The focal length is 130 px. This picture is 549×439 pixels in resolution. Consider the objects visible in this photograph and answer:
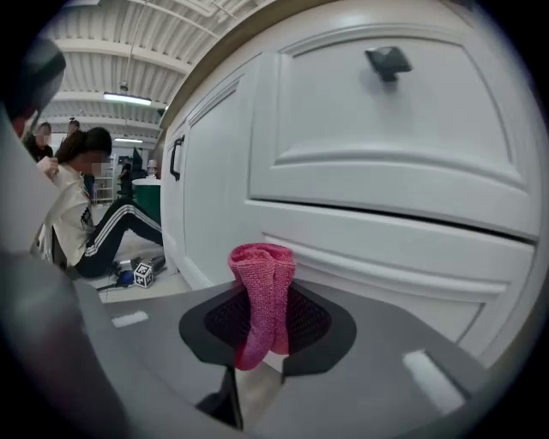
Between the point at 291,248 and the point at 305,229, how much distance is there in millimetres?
23

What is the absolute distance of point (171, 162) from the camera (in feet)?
0.974

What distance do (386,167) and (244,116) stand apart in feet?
0.553

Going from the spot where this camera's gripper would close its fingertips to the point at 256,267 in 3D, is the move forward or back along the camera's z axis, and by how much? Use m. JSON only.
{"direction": "back", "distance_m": 0.026}

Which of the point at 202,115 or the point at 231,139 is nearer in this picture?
the point at 231,139

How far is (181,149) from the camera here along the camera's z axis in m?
0.299

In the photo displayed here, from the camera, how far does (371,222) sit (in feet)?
0.251

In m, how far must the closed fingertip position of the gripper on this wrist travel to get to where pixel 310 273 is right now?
0.041

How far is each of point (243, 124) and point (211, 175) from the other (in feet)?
0.322

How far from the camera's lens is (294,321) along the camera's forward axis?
7.8 cm

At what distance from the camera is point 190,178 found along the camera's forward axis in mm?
262

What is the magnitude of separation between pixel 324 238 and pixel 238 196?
0.111 metres

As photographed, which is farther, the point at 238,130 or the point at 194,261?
the point at 194,261

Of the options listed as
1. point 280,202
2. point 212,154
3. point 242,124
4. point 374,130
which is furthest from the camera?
point 212,154

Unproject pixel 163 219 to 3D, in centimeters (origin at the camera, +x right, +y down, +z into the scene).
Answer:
(-51.7, 1.4, 50.0)

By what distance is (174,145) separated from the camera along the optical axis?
0.954ft

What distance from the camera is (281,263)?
87 mm

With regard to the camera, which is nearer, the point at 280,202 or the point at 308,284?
the point at 308,284

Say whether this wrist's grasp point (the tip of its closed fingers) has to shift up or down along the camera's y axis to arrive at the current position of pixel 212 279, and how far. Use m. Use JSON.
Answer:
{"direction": "down", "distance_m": 0.070}

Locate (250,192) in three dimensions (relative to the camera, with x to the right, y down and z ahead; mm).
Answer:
(-26, -28, 144)

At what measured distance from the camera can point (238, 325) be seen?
0.235 feet

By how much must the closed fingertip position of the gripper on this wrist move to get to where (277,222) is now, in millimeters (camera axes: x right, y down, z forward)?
(10, -48, 17)

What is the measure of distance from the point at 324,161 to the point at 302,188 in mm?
28

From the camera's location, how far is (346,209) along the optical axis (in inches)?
3.51

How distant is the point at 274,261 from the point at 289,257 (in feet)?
0.053

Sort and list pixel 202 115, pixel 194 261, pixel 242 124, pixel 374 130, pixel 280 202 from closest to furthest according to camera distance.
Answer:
pixel 374 130, pixel 280 202, pixel 242 124, pixel 202 115, pixel 194 261

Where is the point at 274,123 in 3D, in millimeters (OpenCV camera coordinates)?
(0, -96, 117)
